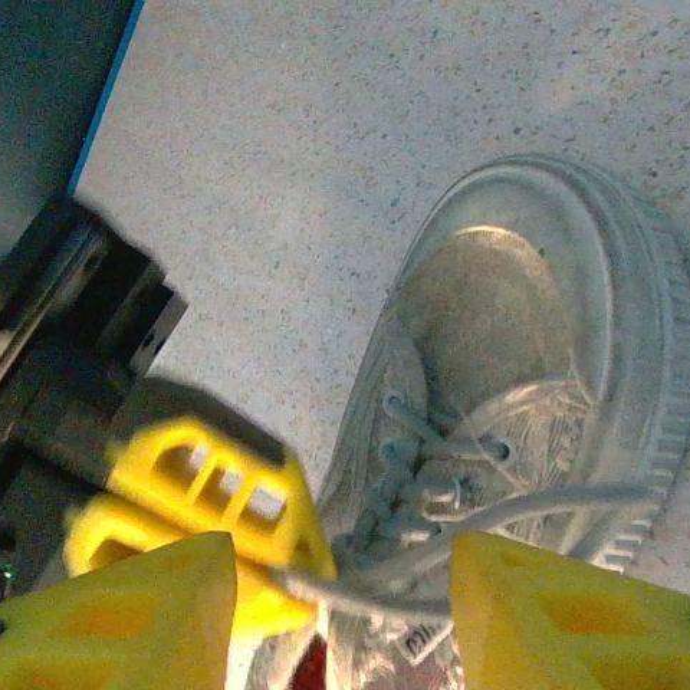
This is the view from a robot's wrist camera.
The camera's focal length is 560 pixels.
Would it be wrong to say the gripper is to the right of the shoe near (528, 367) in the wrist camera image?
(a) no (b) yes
(b)

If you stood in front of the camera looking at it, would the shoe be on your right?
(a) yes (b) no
(b)

